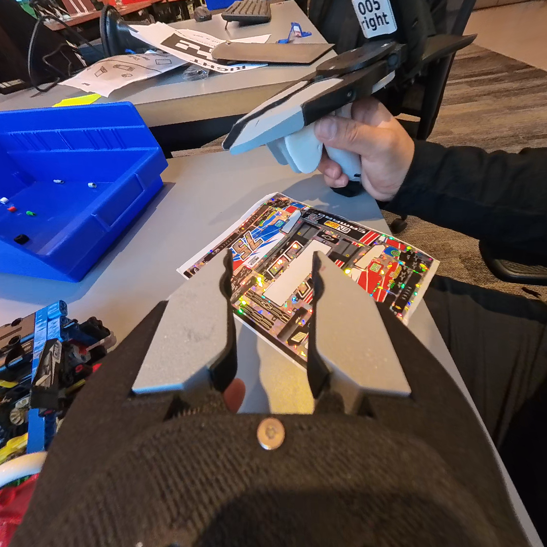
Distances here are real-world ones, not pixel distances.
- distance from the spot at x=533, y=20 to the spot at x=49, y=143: 5.626 meters.
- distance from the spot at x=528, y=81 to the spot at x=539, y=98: 0.409 meters.
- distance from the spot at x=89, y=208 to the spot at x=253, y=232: 0.170 meters.
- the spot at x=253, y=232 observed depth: 0.261 meters.
